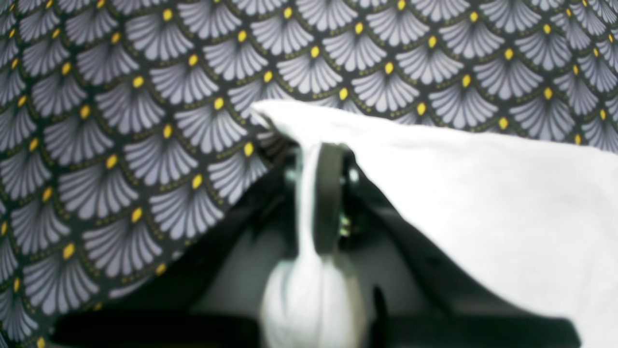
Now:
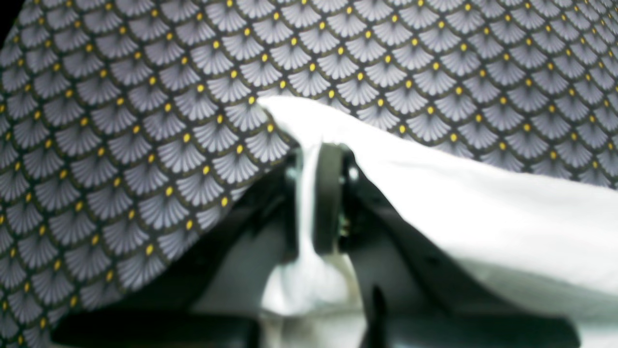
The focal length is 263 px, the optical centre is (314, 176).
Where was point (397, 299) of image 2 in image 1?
on the gripper
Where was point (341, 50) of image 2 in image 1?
[360, 28]
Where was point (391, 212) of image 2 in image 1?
on the gripper
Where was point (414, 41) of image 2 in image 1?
[474, 17]
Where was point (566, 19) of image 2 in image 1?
out of view
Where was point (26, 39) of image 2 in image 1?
out of view
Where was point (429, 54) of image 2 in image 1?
[498, 37]
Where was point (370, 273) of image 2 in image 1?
on the gripper
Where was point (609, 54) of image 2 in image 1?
out of view
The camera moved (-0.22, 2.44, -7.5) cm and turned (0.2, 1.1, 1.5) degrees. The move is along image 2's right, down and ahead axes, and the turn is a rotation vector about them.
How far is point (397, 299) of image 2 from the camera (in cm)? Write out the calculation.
Match in image 1: it moves with the camera, so can't triangulate
Depth by eye ≈ 6.5 cm
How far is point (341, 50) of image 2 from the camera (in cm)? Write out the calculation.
Match in image 1: (360, 28)
Lens distortion: small
Corrected for the turn = (360, 28) rotated by (-0.2, -1.1, -1.5) degrees = (351, 29)
Disparity in y = 29 - 50 = -21 px
Pixels from centre = 29 - 176 = -147 px
Depth = (focal length × move down - pixels from centre × move ahead) / disparity = (263 × 2.44 - (-147) × (-7.5)) / (-21) = (641.72 - 1102.5) / (-21) = -460.78 / (-21) = 21.9 cm
